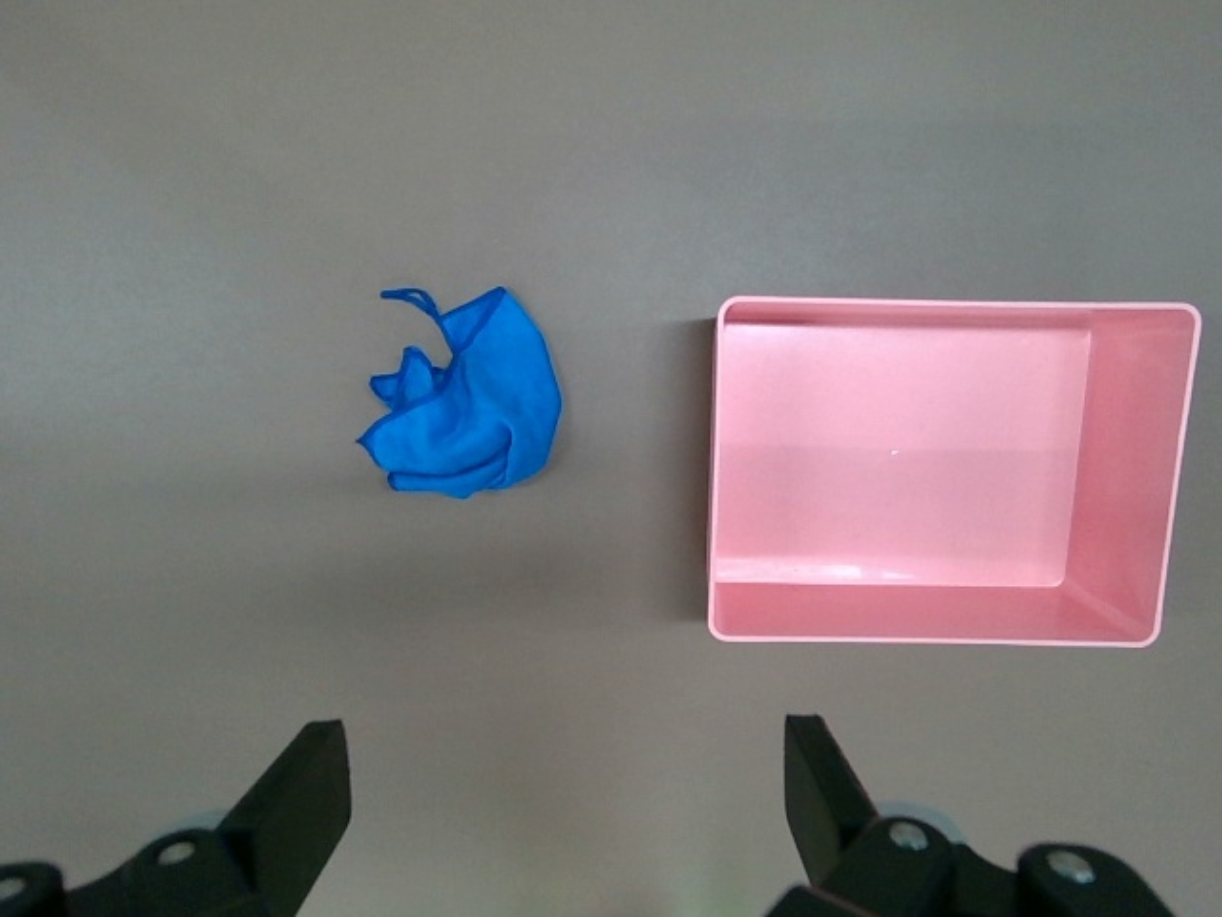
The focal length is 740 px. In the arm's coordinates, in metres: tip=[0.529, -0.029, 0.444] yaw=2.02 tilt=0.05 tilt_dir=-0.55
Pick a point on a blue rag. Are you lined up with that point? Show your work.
Blue rag: pixel (468, 428)
Where the gripper would land: (618, 456)
Offset right in the image: about -0.112 m
Offset up in the image: about 0.028 m
Image right, in the arm's axes = (cos(yaw), sin(yaw)) = (cos(2.02), sin(2.02)) = (-0.434, 0.901)
Image up, in the arm's axes = (-sin(yaw), cos(yaw)) = (-0.901, -0.434)
Move = offset right * image right + offset up * image up = -0.112 * (-0.434, 0.901) + 0.028 * (-0.901, -0.434) = (0.023, -0.113) m
New position = tip + move = (0.529, -0.029) + (0.023, -0.113) = (0.552, -0.142) m
Distance to move = sqrt(0.023^2 + (-0.113)^2) = 0.115 m
Lined up (within 0.02 m)? 0.115 >= 0.02, so no
